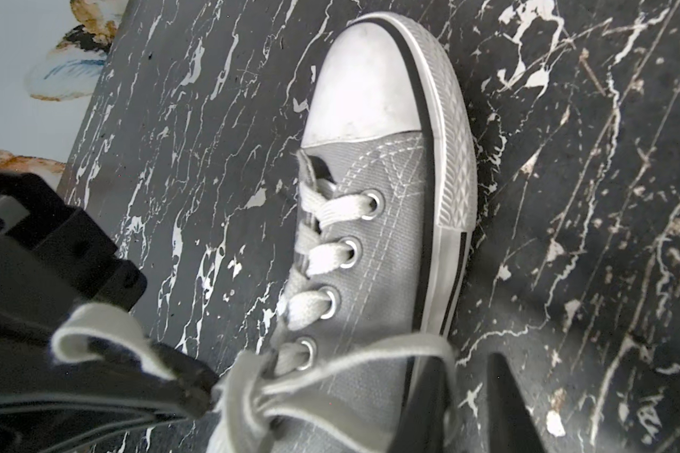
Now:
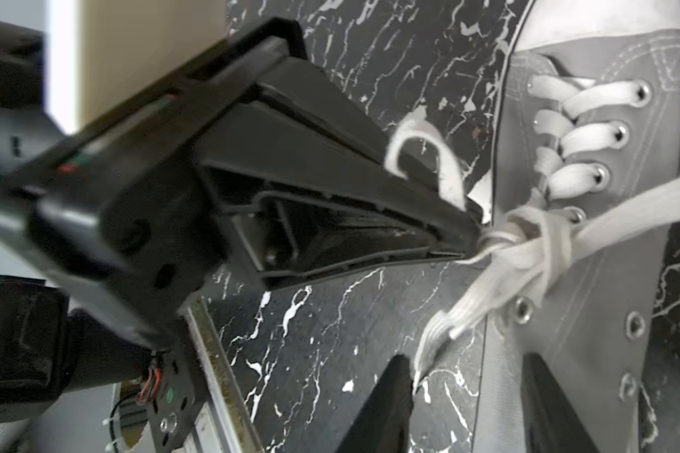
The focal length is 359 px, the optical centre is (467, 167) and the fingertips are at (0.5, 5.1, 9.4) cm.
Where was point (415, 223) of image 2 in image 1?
[110, 405]
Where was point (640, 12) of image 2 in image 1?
[372, 116]
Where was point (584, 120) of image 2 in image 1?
[323, 235]
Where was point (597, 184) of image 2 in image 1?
[327, 310]
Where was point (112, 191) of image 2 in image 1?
out of view
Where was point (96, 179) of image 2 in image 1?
out of view
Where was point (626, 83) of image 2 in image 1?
[355, 197]
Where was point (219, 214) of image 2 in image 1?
out of view
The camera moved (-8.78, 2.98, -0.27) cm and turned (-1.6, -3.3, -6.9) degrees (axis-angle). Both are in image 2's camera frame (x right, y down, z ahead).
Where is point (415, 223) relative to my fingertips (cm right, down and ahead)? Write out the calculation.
Match in image 1: (110, 405)
Lens distortion: small
Corrected for the turn = (110, 405) rotated by (1.6, 3.3, 6.9) degrees = (131, 339)
Parallax in x = 131 - 415 = -284 px
Pixels from centre = 131 - 467 = -336 px
Depth = (focal length * move right - pixels from centre * move ahead) / parallax = (359 * (-8.78) - (-336) * (-0.27)) / (-284) = (-3152.02 - 90.72) / (-284) = -3242.74 / (-284) = 11.4 cm
Right of the camera = (x - centre x) * depth / focal length = (415 - 467) * 11.4 / 359 = -1.7 cm
Down from the camera = (y - centre y) * depth / focal length = (223 - 167) * 11.4 / 359 = 1.8 cm
From the fingertips = (right, down, depth) - fingertips = (-1.7, 1.8, 11.4) - (0.5, 5.1, 9.4) = (-2.2, -3.3, 2.0) cm
If I closed now, would that point be between the fingertips? no
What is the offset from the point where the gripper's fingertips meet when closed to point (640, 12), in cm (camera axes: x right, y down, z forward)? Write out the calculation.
Match in image 1: (372, 116)
Lens distortion: small
Corrected for the turn = (372, 116) rotated by (1.6, 3.3, 6.9) degrees = (401, 97)
Parallax in x = 401 - 640 = -239 px
Pixels from centre = 401 - 467 = -66 px
Depth = (focal length * move right - pixels from centre * move ahead) / parallax = (359 * (-8.78) - (-66) * (-0.27)) / (-239) = (-3152.02 - 17.82) / (-239) = -3169.84 / (-239) = 13.3 cm
Right of the camera ≈ 6.5 cm
Down from the camera ≈ -5.4 cm
From the fingertips = (right, down, depth) - fingertips = (6.5, -5.4, 13.3) - (0.5, 5.1, 9.4) = (6.0, -10.5, 3.9) cm
If I closed now, would that point be between the fingertips? no
